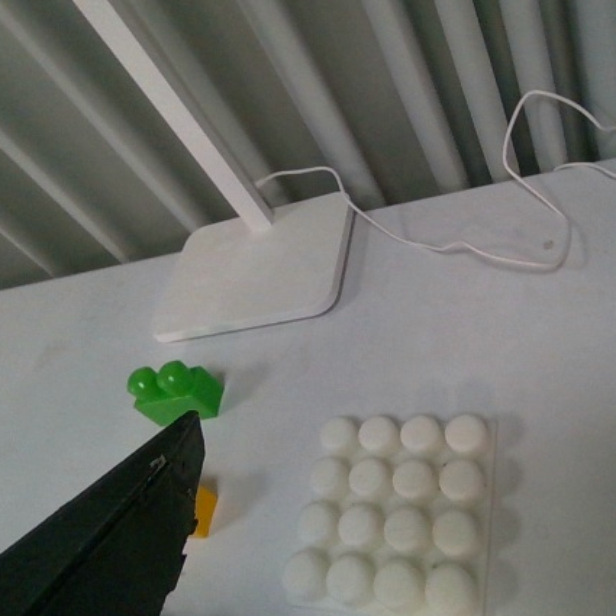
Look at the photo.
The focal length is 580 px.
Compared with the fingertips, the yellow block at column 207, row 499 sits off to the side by 5.4 inches left.
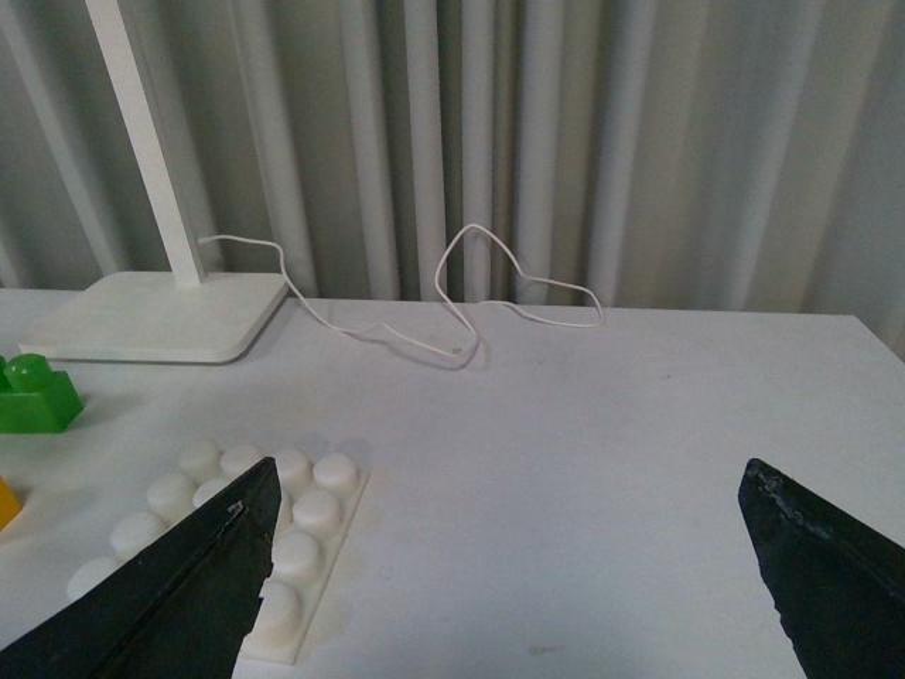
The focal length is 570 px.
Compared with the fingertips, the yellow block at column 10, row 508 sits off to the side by 11.2 inches left.
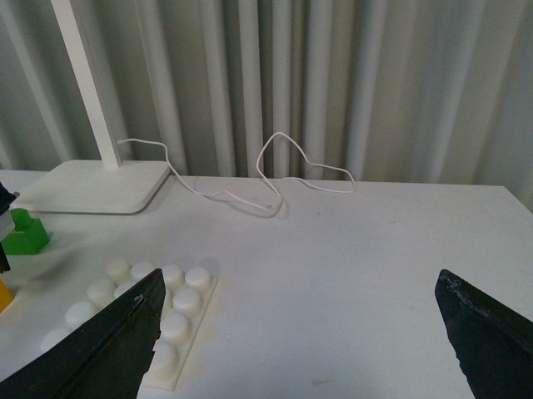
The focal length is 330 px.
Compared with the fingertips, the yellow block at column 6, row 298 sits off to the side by 11.1 inches left.
